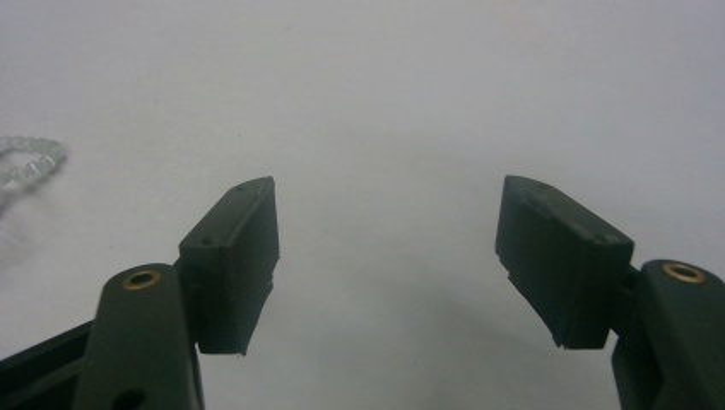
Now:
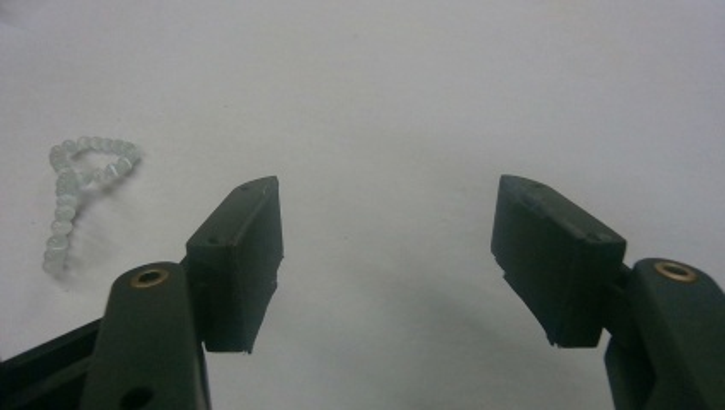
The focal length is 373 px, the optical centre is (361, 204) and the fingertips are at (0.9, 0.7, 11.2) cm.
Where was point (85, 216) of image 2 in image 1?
[5, 216]
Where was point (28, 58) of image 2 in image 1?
out of view
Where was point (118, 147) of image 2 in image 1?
[42, 146]
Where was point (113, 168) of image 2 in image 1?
[34, 166]
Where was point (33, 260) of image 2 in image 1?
out of view
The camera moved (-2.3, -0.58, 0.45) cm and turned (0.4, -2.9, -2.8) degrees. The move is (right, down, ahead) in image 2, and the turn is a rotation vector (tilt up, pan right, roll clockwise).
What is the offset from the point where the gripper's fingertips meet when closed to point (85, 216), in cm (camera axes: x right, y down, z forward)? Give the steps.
In image 1: (5, 216)
Lens distortion: small
Corrected for the turn = (5, 216) rotated by (-0.4, 2.9, 2.8) degrees = (39, 202)
Disparity in x = 39 - 85 = -46 px
Pixels from centre = 39 - 361 = -322 px
Depth = (focal length * move right - pixels from centre * move ahead) / disparity = (373 * (-2.3) - (-322) * 0.45) / (-46) = (-857.9 - (-144.9)) / (-46) = -713 / (-46) = 15.5 cm
Right of the camera = (x - centre x) * depth / focal length = (85 - 361) * 15.5 / 373 = -11.5 cm
Down from the camera = (y - centre y) * depth / focal length = (216 - 204) * 15.5 / 373 = 0.5 cm
From the fingertips = (right, down, depth) - fingertips = (-11.5, 0.5, 15.5) - (0.9, 0.7, 11.2) = (-12.4, -0.2, 4.3) cm
Would the fingertips close on that exact spot? no
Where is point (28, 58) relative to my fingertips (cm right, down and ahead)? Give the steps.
In image 1: out of view, so can't triangulate
Depth ≈ 22.1 cm
Right of the camera ≈ -19.9 cm
Down from the camera ≈ -8.7 cm
From the fingertips = (right, down, depth) - fingertips = (-19.9, -8.7, 22.1) - (0.9, 0.7, 11.2) = (-20.8, -9.4, 10.9) cm
Would the fingertips close on that exact spot? no
